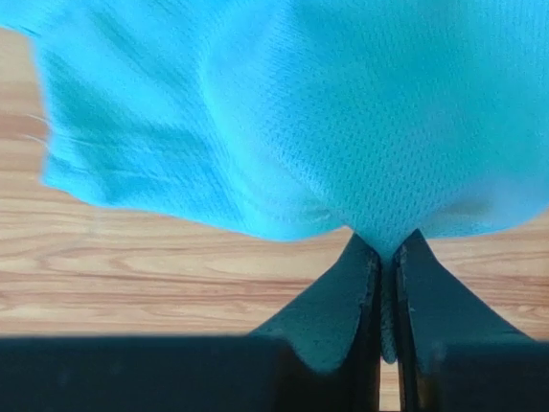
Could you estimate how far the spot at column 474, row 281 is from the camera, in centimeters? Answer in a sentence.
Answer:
The spot at column 474, row 281 appears at a camera distance of 19.9 cm.
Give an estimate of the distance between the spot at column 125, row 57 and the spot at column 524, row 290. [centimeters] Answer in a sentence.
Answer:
The spot at column 524, row 290 lies at a distance from the spot at column 125, row 57 of about 14.2 cm.
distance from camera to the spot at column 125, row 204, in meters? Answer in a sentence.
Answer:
Looking through the camera, the spot at column 125, row 204 is about 0.192 m away.
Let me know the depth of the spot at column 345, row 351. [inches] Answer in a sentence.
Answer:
The estimated depth of the spot at column 345, row 351 from the camera is 2.8 in.
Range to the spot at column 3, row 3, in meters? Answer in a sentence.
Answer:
Seen from the camera, the spot at column 3, row 3 lies at a depth of 0.163 m.
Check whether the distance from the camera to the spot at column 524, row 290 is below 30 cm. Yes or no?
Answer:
Yes
